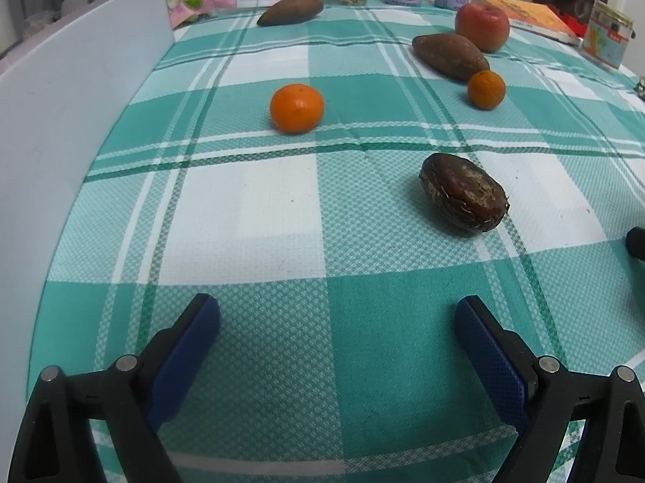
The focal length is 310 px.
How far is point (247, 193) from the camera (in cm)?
15.3
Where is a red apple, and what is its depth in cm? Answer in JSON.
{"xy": [482, 23], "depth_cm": 27.0}
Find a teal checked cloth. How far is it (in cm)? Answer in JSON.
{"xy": [338, 407], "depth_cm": 9.1}
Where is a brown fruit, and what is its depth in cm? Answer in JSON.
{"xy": [452, 55], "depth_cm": 22.3}
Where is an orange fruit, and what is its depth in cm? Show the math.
Position in the image: (295, 107)
Edges: (269, 108), (323, 108)
Span in the image = 323 − 269 = 54 px
Physical span ≈ 3.2 cm
Distance from the camera = focal length × physical span / span in the image = 310 × 3.2 / 54 = 18.4 cm
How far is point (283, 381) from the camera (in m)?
0.10
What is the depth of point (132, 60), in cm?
22.3
